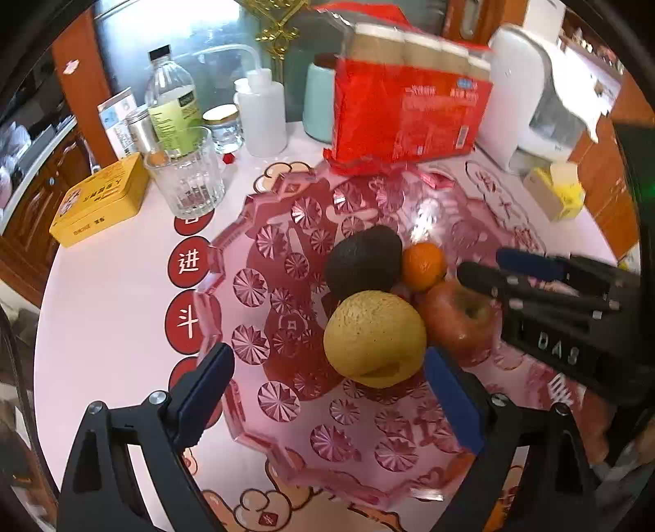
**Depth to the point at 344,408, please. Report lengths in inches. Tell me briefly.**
The distance from the camera to the point at 344,408 is 6.3 inches.

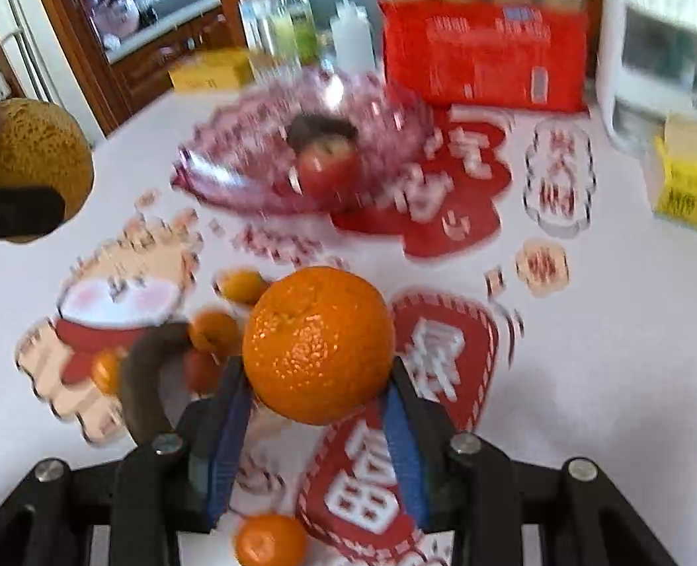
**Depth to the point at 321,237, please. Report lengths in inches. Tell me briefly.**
The distance from the camera to the point at 321,237 is 15.2 inches.

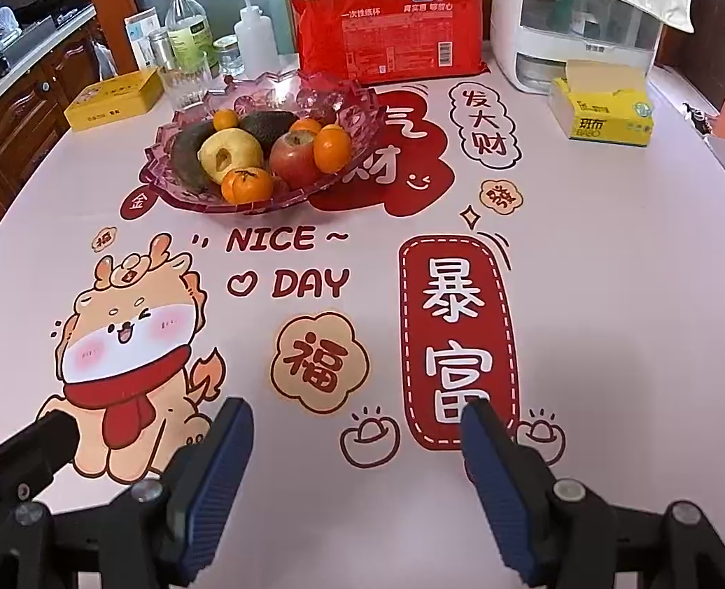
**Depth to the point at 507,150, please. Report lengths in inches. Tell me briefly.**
The distance from the camera to the point at 507,150 is 19.3 inches.

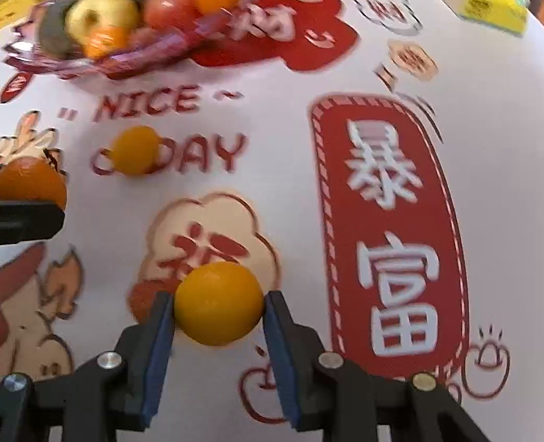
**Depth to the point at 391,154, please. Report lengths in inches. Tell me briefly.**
The distance from the camera to the point at 391,154 is 8.3 inches.

